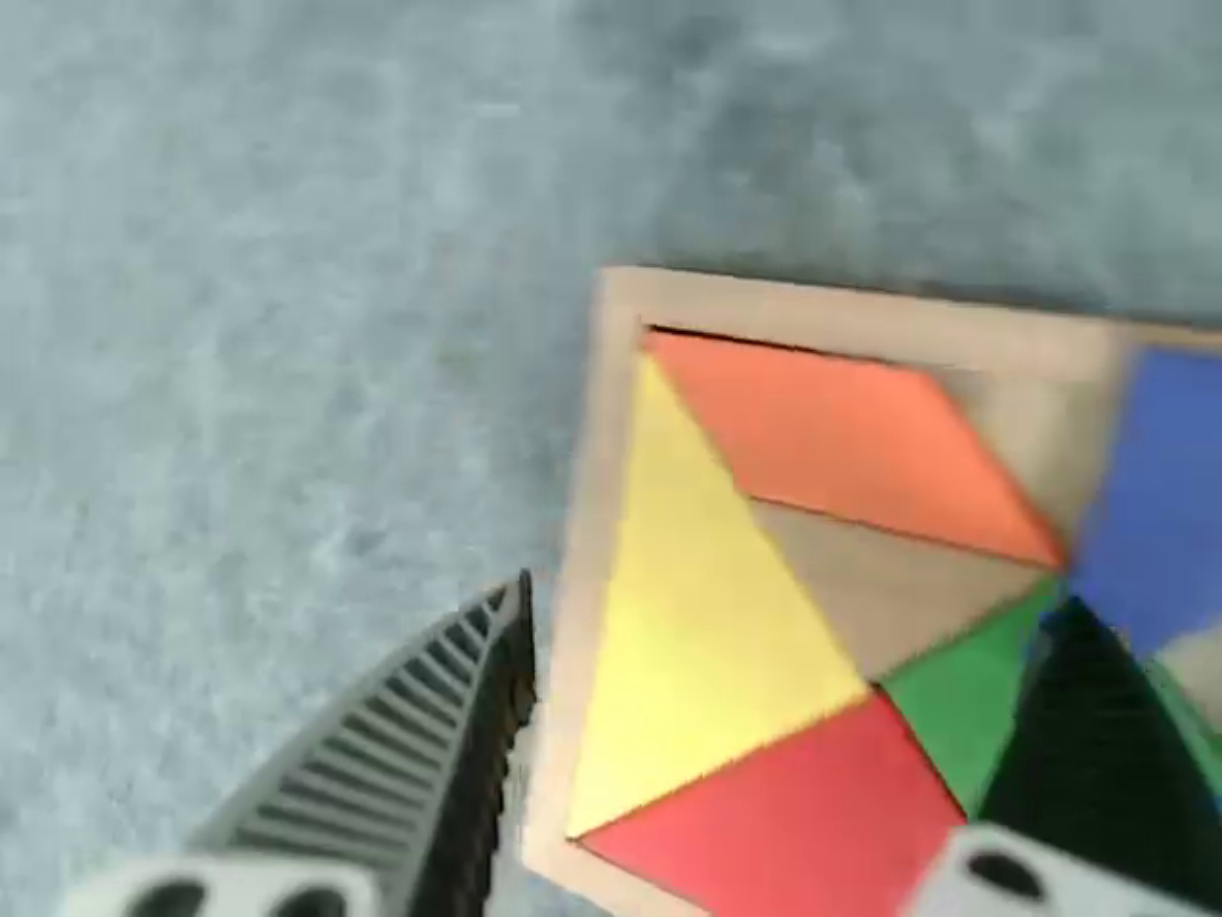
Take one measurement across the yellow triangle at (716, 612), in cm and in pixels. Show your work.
Physical span ≈ 4.3 cm
Edges: (606, 596), (829, 630)
Apparent span = √((829 - 606)² + (630 - 596)²) = 226 px
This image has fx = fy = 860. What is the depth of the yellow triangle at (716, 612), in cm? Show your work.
Distance from the camera = focal length × physical span / apparent span = 860 × 4.3 / 226 = 16.4 cm
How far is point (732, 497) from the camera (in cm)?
15.5
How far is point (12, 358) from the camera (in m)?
0.258
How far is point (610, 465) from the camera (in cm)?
16.6
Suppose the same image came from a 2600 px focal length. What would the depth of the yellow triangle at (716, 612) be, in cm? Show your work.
Distance from the camera = focal length × physical span / apparent span = 2600 × 4.3 / 226 = 49.5 cm
